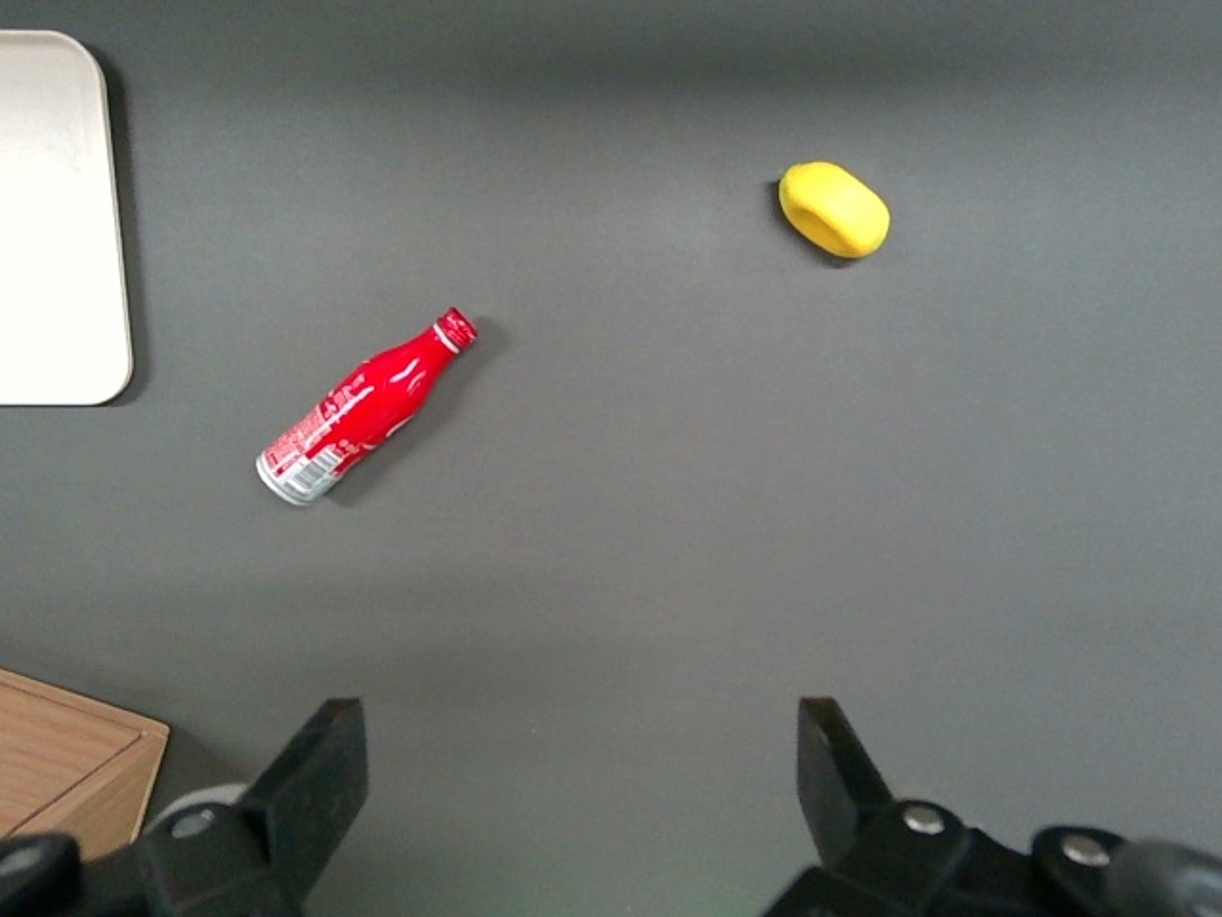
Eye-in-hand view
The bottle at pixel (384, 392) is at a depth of 0.53 m.
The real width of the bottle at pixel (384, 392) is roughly 0.05 m.
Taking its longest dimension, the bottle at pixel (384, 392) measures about 0.19 m.
